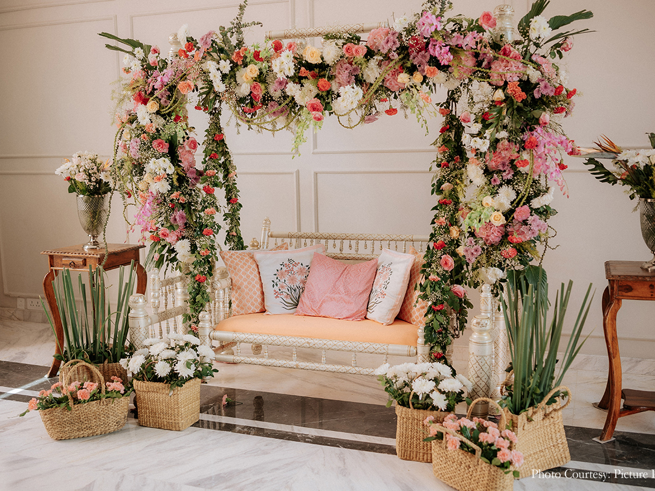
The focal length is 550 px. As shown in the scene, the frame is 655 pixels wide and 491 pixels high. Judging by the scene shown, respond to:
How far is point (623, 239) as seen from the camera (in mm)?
4025

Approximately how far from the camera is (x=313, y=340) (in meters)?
3.45

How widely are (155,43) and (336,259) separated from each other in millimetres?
2608

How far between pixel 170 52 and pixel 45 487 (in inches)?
101

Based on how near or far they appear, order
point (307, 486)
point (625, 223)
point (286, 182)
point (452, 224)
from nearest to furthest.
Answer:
point (307, 486) → point (452, 224) → point (625, 223) → point (286, 182)

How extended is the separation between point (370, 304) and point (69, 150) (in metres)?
3.50

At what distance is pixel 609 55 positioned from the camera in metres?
3.91

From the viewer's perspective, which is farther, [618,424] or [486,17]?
[618,424]

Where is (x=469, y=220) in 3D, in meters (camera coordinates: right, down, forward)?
(0.77, -0.13, 2.98)

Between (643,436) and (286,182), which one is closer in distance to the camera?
(643,436)

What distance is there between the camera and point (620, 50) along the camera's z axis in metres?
3.89

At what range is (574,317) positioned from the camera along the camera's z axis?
4.19m

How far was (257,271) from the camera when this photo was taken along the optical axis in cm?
393

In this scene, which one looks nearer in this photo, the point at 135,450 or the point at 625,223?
the point at 135,450

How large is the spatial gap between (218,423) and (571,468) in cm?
198

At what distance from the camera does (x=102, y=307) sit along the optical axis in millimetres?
3412

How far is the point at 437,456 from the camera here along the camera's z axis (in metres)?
2.66

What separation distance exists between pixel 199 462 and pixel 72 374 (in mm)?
1021

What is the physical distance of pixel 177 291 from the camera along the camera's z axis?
3.93m

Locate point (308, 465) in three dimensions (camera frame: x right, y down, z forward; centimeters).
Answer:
(-10, 114, 285)

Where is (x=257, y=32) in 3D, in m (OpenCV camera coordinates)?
(-0.58, -1.75, 4.56)

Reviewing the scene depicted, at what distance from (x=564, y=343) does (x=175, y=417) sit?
284 cm

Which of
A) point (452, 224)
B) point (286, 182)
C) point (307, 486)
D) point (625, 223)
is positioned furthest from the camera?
point (286, 182)
